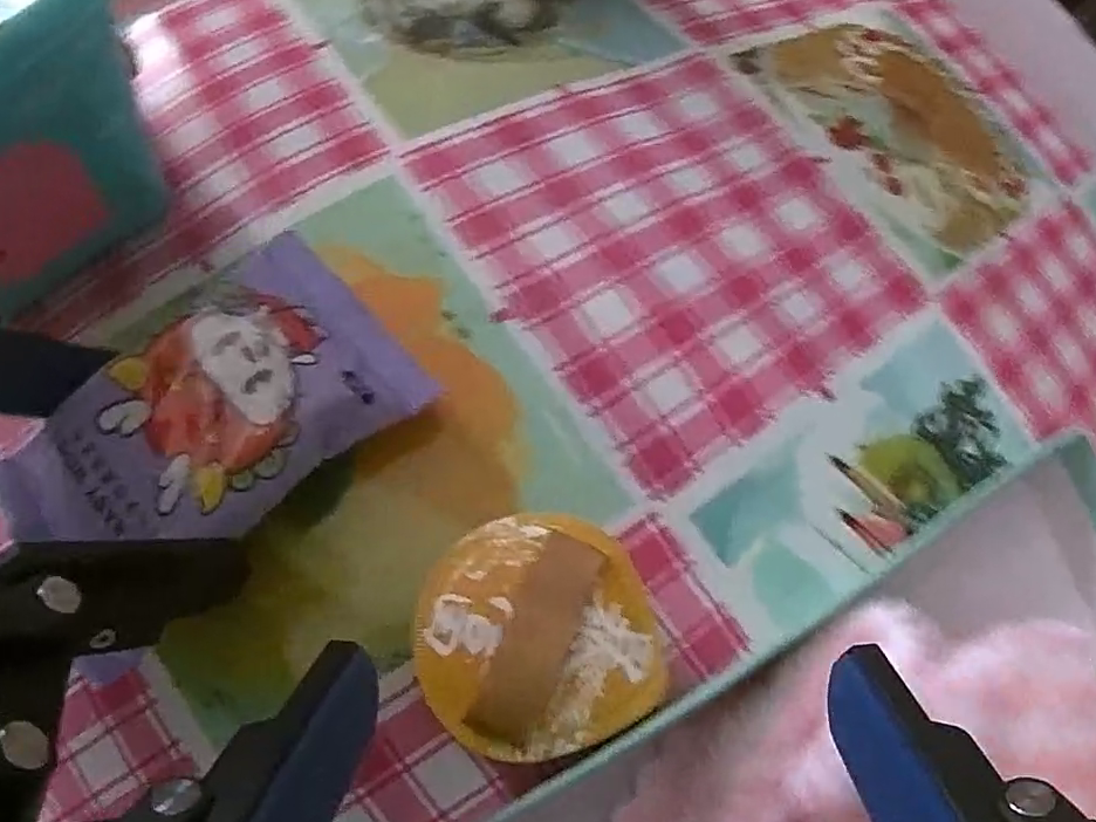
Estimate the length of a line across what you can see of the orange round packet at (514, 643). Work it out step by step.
True size ≈ 4.9 cm
Edges: (419, 677), (646, 597)
Size in the image = √((646 - 419)² + (677 - 597)²) = 241 px
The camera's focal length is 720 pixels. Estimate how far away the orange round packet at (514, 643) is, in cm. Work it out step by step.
Depth = focal length × true size / size in the image = 720 × 4.9 / 241 = 14.6 cm
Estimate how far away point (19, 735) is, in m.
0.062
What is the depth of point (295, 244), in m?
0.162
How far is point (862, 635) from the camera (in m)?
0.137
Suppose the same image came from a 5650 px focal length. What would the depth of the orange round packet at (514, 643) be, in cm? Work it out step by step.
Depth = focal length × true size / size in the image = 5650 × 4.9 / 241 = 114.9 cm
